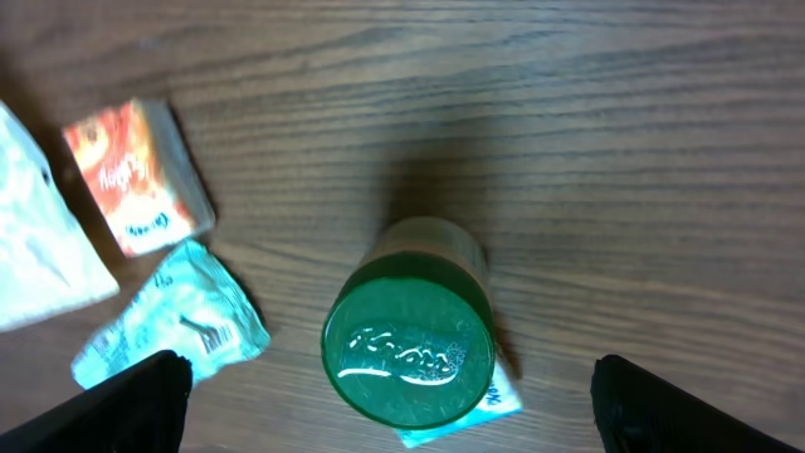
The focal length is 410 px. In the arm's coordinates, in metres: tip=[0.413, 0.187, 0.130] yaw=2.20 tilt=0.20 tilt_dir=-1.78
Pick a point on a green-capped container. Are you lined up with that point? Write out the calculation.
Green-capped container: pixel (409, 327)
Going straight down, the gripper lands at: (416, 297)
Gap right in the picture ~ -0.001 m
Gap up in the picture ~ -0.010 m
Picture right, in the arm's axes = (cos(yaw), sin(yaw)) = (cos(2.20), sin(2.20)) = (-0.589, 0.808)
Picture up, in the arm's axes = (-sin(yaw), cos(yaw)) = (-0.808, -0.589)
Move = gap right * picture right + gap up * picture up = -0.001 * (-0.589, 0.808) + (-0.010) * (-0.808, -0.589) = (0.009, 0.005) m
Goal = tip + move = (0.413, 0.187) + (0.009, 0.005) = (0.422, 0.192) m
Length of the move = sqrt(0.009**2 + 0.005**2) = 0.010 m
Lined up (within 0.02 m)? 0.010 < 0.02, so yes
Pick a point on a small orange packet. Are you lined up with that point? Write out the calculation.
Small orange packet: pixel (127, 146)
Going straight down, the gripper lands at: (416, 297)
Gap right in the picture ~ -0.156 m
Gap up in the picture ~ 0.041 m
Picture right, in the arm's axes = (cos(yaw), sin(yaw)) = (cos(2.20), sin(2.20)) = (-0.589, 0.808)
Picture up, in the arm's axes = (-sin(yaw), cos(yaw)) = (-0.808, -0.589)
Move = gap right * picture right + gap up * picture up = -0.156 * (-0.589, 0.808) + 0.041 * (-0.808, -0.589) = (0.059, -0.150) m
Goal = tip + move = (0.413, 0.187) + (0.059, -0.150) = (0.472, 0.037) m
Length of the move = sqrt(0.059**2 + (-0.150)**2) = 0.161 m
Lined up (within 0.02 m)? 0.161 >= 0.02, so no
